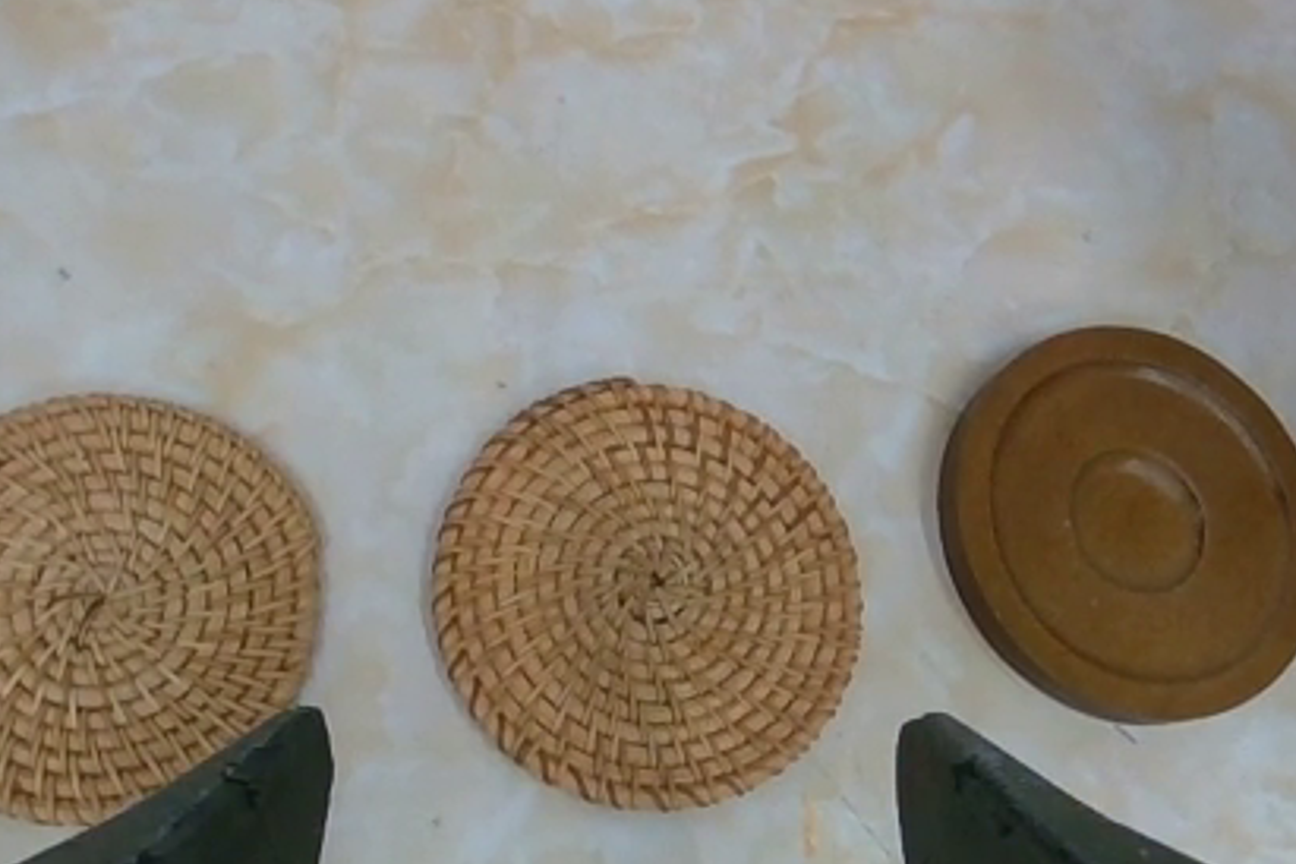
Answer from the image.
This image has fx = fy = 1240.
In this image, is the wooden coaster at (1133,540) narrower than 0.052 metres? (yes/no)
No
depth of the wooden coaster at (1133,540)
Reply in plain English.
Somewhere near 0.330 metres.
